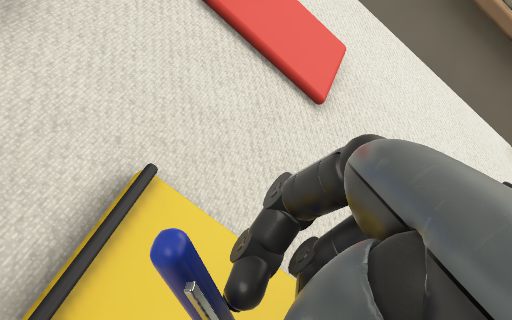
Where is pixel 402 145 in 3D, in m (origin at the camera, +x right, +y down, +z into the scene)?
(0.038, -0.004, 0.116)

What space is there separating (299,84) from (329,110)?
51 millimetres

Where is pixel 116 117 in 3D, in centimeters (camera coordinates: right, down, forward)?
(-9.9, -3.0, 31.5)

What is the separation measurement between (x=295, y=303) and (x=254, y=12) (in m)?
0.455

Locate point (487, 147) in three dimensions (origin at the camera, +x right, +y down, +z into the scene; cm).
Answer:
(41.9, -2.3, 80.7)

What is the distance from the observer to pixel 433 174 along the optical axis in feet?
0.312

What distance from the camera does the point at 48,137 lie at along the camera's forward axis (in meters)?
0.273

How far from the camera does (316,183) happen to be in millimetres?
150

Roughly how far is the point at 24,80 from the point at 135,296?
0.516 feet

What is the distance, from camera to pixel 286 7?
0.568 m

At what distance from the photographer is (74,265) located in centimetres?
21.8

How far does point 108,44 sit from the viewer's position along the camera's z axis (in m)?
0.351

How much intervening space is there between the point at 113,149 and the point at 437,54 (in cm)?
116.4

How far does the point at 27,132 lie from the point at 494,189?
0.258 metres

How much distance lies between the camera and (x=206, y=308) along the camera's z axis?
0.134 m

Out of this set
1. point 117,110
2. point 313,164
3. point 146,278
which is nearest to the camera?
point 313,164

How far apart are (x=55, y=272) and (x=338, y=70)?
0.456 metres

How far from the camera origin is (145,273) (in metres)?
0.247

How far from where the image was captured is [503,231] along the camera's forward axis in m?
0.071

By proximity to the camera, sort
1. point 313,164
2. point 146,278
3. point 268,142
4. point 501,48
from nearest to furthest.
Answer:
1. point 313,164
2. point 146,278
3. point 268,142
4. point 501,48

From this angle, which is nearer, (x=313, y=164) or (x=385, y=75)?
(x=313, y=164)

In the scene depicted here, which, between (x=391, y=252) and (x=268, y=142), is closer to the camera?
(x=391, y=252)

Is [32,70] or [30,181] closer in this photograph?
[30,181]
